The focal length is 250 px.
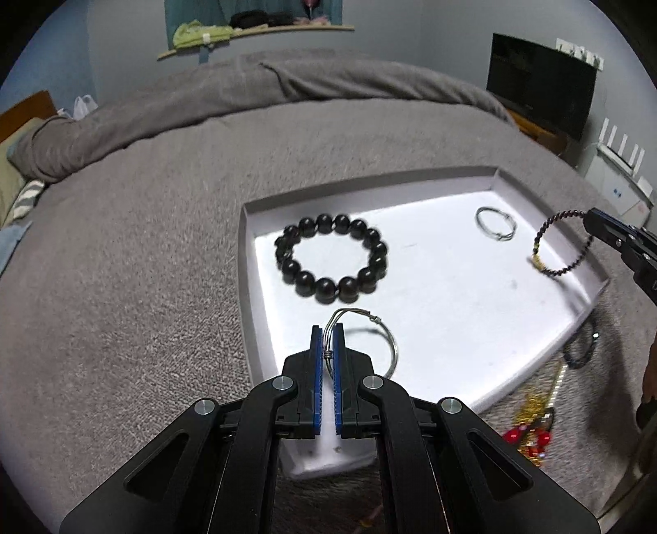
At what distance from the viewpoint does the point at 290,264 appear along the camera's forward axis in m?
0.175

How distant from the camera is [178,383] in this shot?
0.132 meters

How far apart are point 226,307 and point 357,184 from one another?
0.147 m

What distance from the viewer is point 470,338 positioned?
14.5 centimetres

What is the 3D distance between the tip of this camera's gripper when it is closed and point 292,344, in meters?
0.029

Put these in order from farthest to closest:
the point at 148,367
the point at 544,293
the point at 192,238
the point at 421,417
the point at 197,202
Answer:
the point at 197,202, the point at 192,238, the point at 544,293, the point at 148,367, the point at 421,417

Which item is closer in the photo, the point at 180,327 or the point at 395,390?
the point at 395,390

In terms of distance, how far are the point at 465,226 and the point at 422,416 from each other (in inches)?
7.97

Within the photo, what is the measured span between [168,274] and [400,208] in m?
0.223

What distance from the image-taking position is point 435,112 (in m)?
0.496

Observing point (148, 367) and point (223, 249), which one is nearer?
point (148, 367)

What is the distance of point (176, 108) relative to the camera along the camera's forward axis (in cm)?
47.7

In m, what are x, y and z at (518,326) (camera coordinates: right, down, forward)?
(0.140, 0.040, 0.145)

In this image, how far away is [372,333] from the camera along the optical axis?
0.152 meters

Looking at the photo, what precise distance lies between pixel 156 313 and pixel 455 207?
0.295m

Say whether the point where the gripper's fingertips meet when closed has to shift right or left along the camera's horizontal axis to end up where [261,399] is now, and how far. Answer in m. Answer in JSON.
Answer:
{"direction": "left", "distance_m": 0.020}

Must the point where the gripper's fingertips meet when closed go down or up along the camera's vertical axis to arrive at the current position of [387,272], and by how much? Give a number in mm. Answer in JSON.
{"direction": "up", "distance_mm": 34}

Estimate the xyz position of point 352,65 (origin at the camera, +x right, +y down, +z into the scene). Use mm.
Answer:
(67, -567, 526)

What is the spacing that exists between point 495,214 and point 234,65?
110.9 centimetres

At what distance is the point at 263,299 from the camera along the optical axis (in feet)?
0.556

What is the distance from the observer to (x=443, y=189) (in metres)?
0.238

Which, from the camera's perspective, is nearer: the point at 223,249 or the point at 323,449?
the point at 323,449

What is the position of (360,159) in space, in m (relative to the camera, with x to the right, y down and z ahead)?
(0.041, -0.144, 0.304)

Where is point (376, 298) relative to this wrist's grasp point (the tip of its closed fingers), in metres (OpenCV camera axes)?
(0.033, -0.017, 0.039)

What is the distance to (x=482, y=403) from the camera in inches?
4.25

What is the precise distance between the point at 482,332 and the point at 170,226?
0.307 metres

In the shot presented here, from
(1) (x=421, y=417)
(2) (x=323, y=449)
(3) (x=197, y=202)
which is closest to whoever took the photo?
(1) (x=421, y=417)
